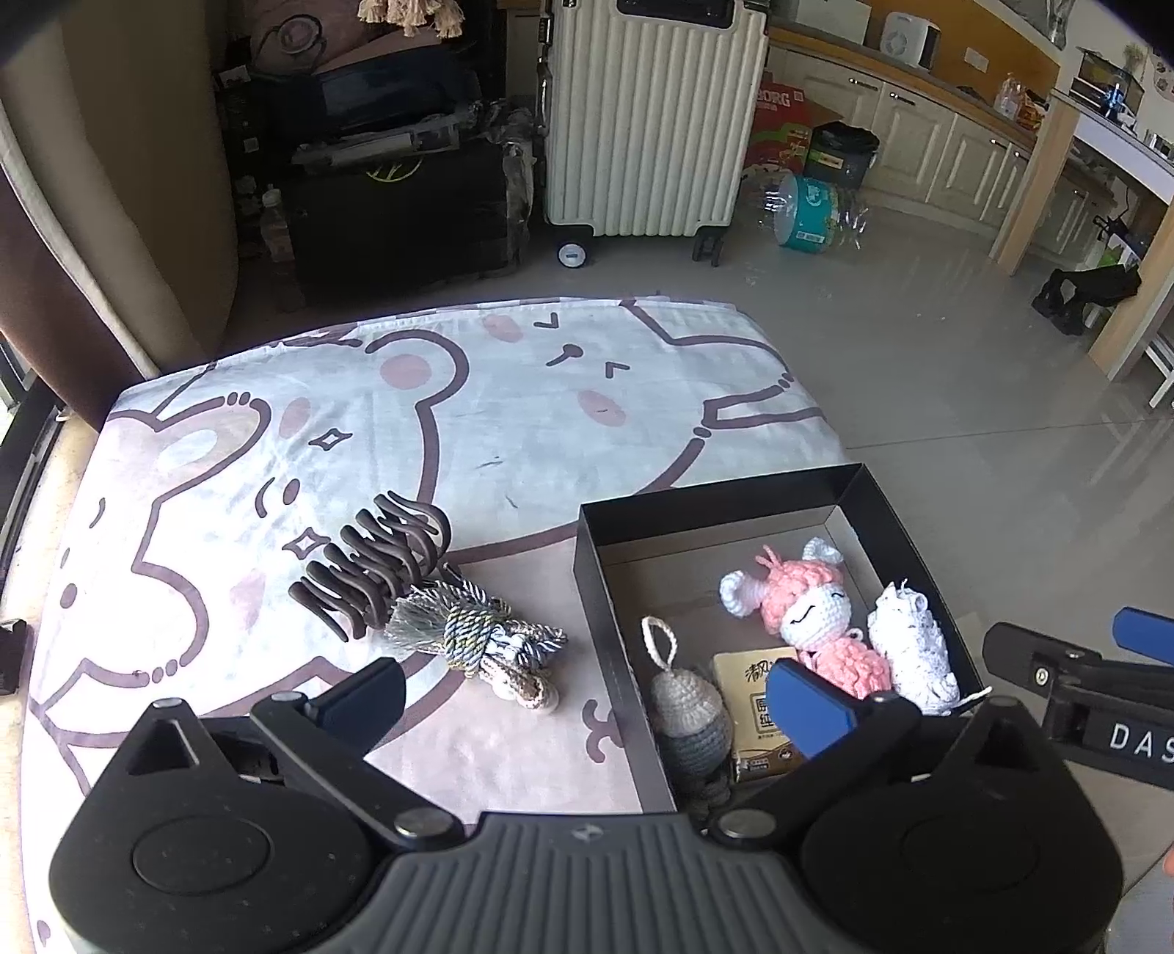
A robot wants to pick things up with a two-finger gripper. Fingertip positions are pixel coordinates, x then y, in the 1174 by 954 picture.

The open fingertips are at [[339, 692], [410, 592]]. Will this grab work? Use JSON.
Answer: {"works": false, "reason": "finger_hits_object"}

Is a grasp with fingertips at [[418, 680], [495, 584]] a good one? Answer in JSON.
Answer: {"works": true}

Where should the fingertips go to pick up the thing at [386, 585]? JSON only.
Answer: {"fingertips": [[396, 675], [475, 575]]}

